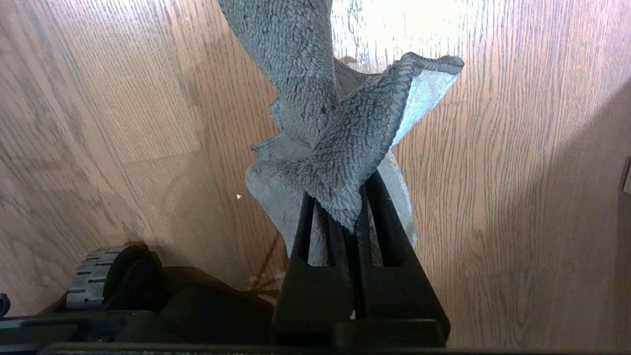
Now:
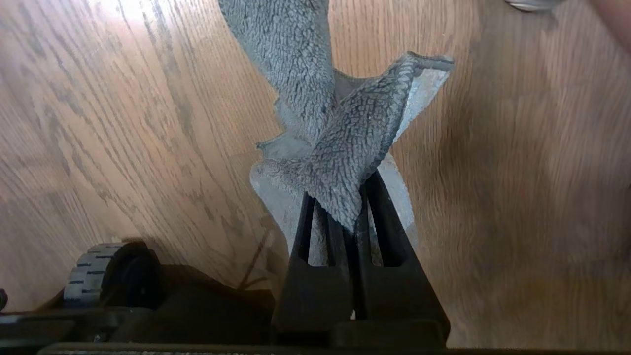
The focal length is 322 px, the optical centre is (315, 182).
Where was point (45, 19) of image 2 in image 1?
out of view
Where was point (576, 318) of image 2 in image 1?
[479, 329]
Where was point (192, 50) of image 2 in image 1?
[74, 59]
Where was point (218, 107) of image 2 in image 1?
[105, 114]
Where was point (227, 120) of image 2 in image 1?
[116, 127]
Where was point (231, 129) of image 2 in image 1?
[120, 136]
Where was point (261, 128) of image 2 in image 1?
[149, 136]
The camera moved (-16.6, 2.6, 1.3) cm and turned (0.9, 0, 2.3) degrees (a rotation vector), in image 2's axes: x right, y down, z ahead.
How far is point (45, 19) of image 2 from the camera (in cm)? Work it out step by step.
Match in image 1: out of view, so can't triangulate
Depth ≈ 40.0 cm
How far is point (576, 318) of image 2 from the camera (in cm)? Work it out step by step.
Match in image 1: (479, 329)
Lens distortion: small
Without the rotation = (479, 329) rotated by (-0.9, 0, -2.3) degrees = (486, 328)
Disparity in x = 486 - 576 = -90 px
Pixels from centre = 486 - 315 = 171 px
Depth = (focal length × move right - pixels from centre × move ahead) / disparity = (322 × (-16.6) - 171 × 1.3) / (-90) = (-5345.2 - 222.3) / (-90) = -5567.5 / (-90) = 61.9 cm
